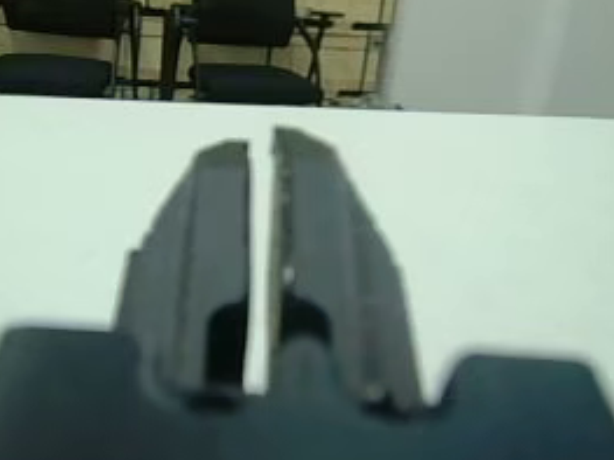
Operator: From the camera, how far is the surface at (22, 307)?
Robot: About 0.281 m.
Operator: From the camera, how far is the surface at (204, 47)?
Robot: About 2.689 m.
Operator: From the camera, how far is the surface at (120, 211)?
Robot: About 0.386 m.
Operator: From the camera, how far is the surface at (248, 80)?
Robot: About 2.410 m.
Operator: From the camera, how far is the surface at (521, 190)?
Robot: About 0.515 m.
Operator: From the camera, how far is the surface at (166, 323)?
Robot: About 0.072 m.
